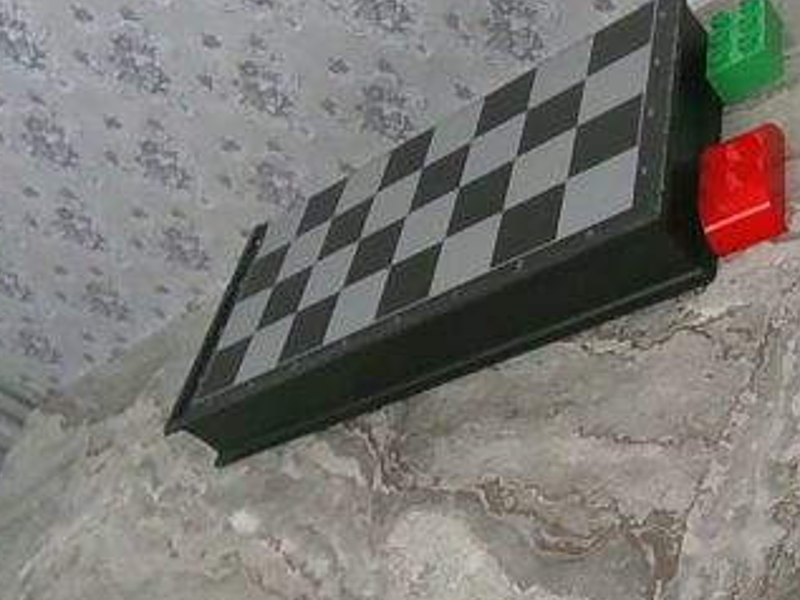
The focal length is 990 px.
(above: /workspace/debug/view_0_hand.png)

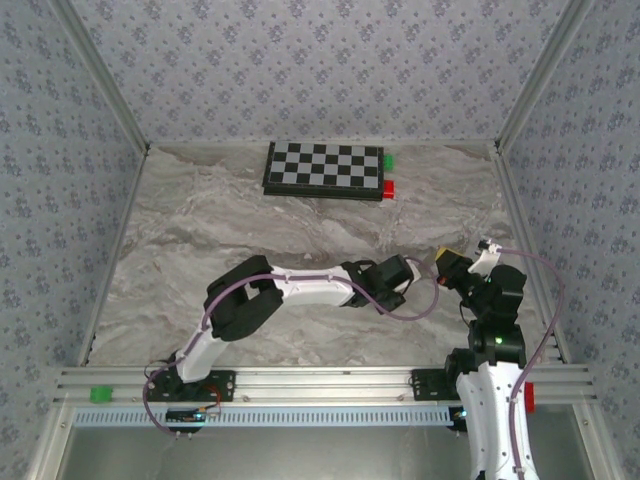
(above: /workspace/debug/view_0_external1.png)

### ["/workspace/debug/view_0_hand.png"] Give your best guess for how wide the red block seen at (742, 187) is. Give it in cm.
Best guess: 3.6 cm.

